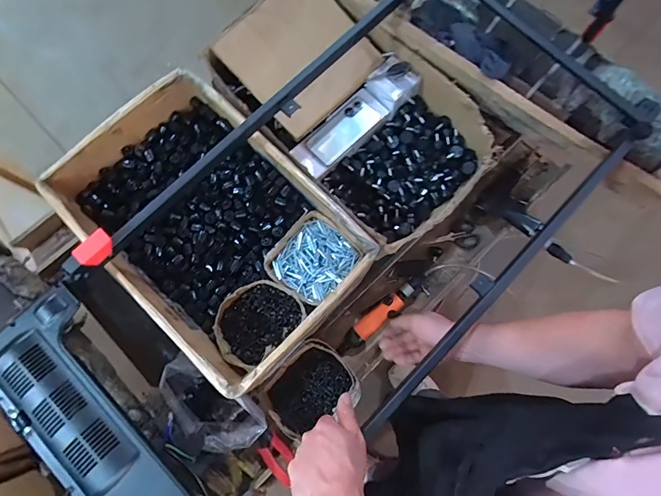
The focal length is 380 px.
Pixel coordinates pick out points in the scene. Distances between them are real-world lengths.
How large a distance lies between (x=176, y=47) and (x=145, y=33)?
0.16 metres

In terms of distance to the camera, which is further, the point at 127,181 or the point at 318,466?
the point at 127,181

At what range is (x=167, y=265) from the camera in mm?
760

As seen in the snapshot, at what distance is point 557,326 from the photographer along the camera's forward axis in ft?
1.70

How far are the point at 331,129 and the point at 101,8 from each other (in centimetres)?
171.4

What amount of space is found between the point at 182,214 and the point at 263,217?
0.530 feet

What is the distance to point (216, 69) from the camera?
806 millimetres

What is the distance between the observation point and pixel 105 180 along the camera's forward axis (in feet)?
2.47

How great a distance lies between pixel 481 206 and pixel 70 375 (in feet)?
2.69

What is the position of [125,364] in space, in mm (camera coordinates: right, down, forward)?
(-438, 250, 821)

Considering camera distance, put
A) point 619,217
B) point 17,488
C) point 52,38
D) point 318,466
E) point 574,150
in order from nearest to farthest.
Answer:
point 318,466, point 17,488, point 574,150, point 619,217, point 52,38

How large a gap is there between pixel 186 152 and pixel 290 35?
33.0cm

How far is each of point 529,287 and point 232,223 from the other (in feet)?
3.43

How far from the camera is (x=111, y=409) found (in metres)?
0.54

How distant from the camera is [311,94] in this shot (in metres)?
0.78

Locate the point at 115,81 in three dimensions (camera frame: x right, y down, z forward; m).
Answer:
(-1.039, -0.806, 1.857)

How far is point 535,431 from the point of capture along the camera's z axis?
0.39 m

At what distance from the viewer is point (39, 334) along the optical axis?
21.59 inches

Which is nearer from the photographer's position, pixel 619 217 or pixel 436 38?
pixel 436 38

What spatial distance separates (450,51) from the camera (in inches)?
28.62

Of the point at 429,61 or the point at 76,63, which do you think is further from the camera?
the point at 76,63

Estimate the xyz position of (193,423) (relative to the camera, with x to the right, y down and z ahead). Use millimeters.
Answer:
(-250, 321, 701)

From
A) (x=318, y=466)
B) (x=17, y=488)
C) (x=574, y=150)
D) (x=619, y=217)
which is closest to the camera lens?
(x=318, y=466)
